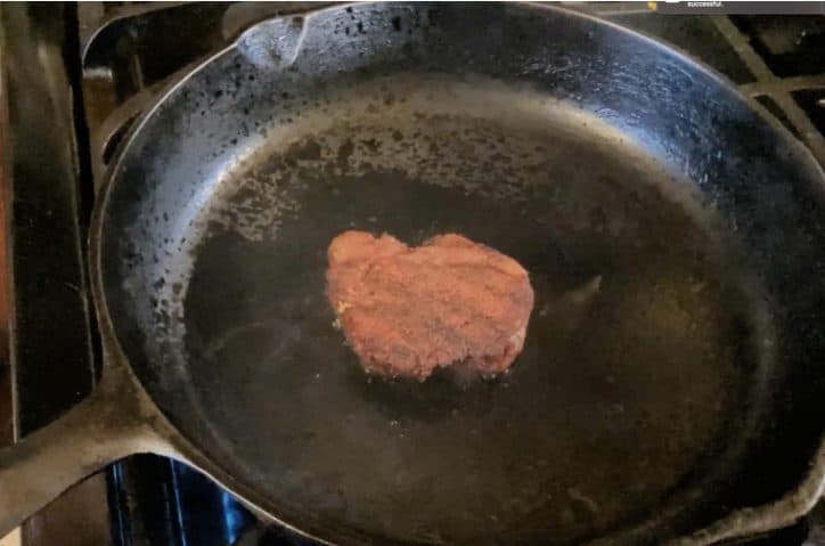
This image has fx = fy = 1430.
<question>The steak near x=429, y=304 — depth? Report lengths in cm.</question>
<answer>61 cm</answer>
<question>Along its longest axis, how long is the steak near x=429, y=304? Report lengths in cm.</question>
<answer>9 cm</answer>
